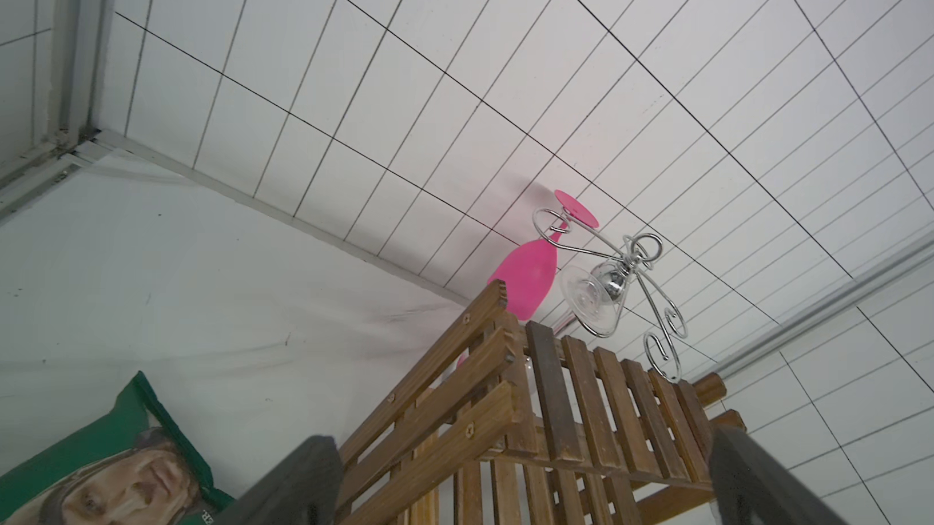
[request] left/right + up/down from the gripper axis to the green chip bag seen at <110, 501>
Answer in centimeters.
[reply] left 26.1 cm, down 17.9 cm
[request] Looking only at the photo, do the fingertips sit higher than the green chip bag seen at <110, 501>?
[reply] yes
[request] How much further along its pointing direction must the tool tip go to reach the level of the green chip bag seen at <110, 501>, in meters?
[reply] 0.089 m
